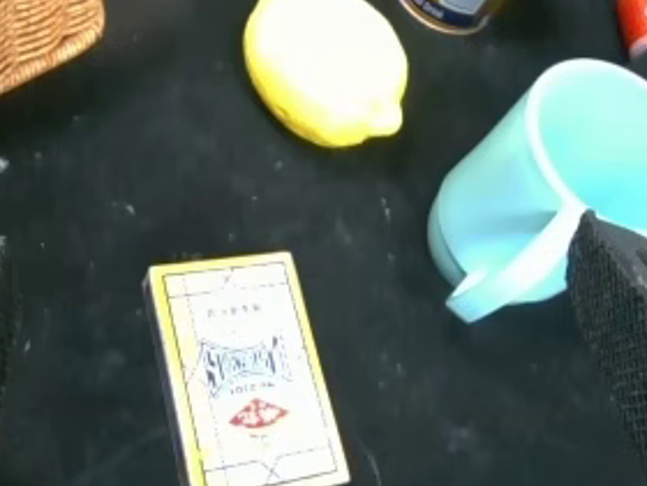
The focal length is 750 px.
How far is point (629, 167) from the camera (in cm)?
31.4
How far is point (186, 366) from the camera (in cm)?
28.6
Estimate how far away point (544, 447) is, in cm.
33.0
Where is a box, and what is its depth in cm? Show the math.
Location: (248, 378)
Opposite edges: (165, 393), (320, 365)
Apparent size = sqrt((320 - 165)**2 + (393 - 365)**2) = 158 px
Physical size ~ 6.3 cm
Distance = focal length * physical size / apparent size = 750 * 6.3 / 158 = 29.9 cm
